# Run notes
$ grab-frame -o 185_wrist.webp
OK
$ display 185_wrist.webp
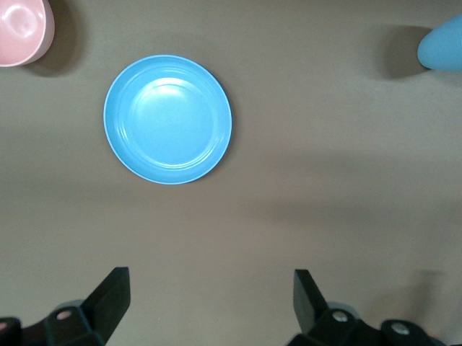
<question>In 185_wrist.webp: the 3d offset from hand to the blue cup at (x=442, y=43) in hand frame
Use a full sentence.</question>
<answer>Along the gripper's own axes, the blue cup at (x=442, y=43) is offset from the fingertips by 11.6 inches right, 8.2 inches up and 9.1 inches forward.</answer>
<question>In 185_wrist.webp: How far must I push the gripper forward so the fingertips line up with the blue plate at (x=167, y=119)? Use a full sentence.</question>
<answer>Projected onto the approach axis, the distance from the fingertips to the blue plate at (x=167, y=119) comes to 11.8 inches.</answer>
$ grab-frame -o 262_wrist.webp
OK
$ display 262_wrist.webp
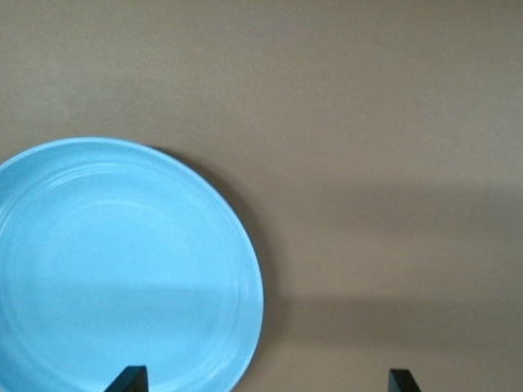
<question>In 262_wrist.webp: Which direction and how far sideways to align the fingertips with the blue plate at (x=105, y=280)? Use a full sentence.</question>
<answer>Centering the tool tip on the blue plate at (x=105, y=280) calls for a sideways translation of 4.6 inches left.</answer>
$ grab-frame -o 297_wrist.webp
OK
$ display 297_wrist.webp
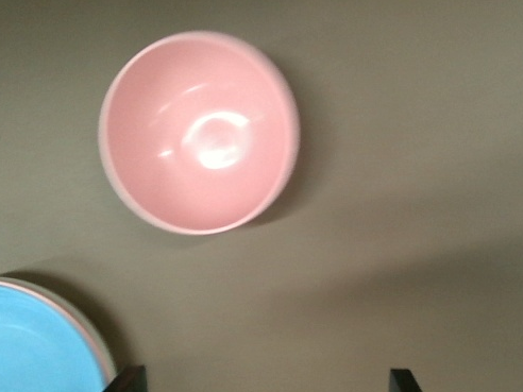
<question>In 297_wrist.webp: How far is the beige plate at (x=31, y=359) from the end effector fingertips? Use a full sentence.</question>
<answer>From the fingertips, the distance to the beige plate at (x=31, y=359) comes to 11.7 inches.</answer>
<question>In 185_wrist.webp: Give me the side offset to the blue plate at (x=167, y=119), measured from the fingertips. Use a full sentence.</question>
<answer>For the fingers to line up with the blue plate at (x=167, y=119), the hand should shift 3.6 inches left.</answer>
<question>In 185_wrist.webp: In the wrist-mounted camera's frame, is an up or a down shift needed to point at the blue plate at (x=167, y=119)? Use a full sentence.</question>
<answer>Pointing the TCP at the blue plate at (x=167, y=119) means moving it in the image up.</answer>
